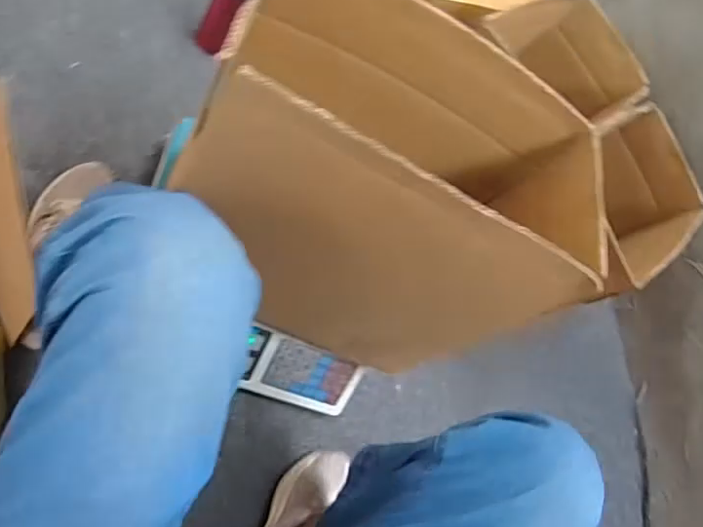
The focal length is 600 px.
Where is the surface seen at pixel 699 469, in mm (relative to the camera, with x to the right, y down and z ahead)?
(642, 326, 898)

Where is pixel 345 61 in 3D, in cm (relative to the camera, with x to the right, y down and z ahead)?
(0.1, -19.7, 56.6)

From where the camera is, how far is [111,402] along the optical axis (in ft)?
0.942

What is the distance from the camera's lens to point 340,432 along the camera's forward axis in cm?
80.8

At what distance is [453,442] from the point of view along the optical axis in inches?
16.70

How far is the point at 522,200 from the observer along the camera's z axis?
0.637 m

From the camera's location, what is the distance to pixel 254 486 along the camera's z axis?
73.0cm

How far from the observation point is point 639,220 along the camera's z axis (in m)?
0.905

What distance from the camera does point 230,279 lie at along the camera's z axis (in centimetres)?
32.2

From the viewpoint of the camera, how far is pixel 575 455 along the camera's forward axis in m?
0.384

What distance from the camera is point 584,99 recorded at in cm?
93.4

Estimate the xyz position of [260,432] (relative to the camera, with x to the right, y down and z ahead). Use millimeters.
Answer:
(-116, 220, 752)
